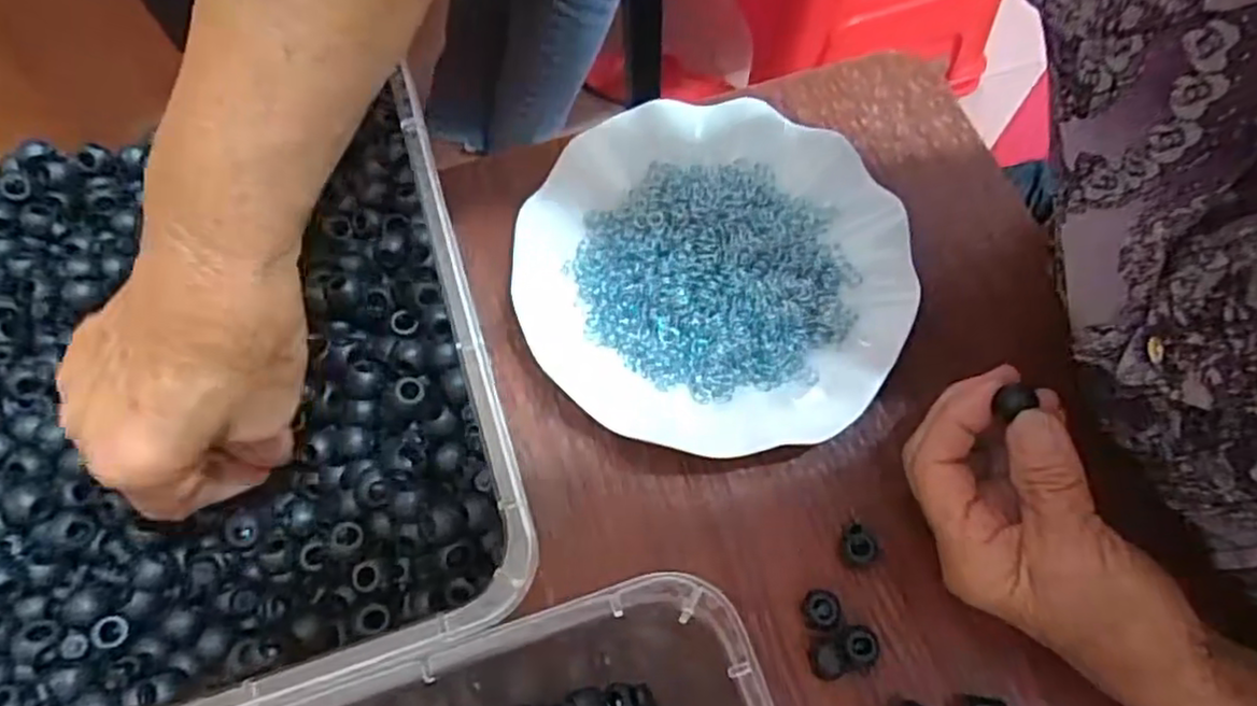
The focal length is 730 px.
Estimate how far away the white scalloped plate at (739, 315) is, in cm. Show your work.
Edge pixels: (511, 276), (919, 279)
Real size ≈ 19.7 cm
Size in the image = √((919 - 511)² + (279 - 276)²) = 408 px
Depth = focal length · real size / size in the image = 730 · 19.7 / 408 = 35.2 cm
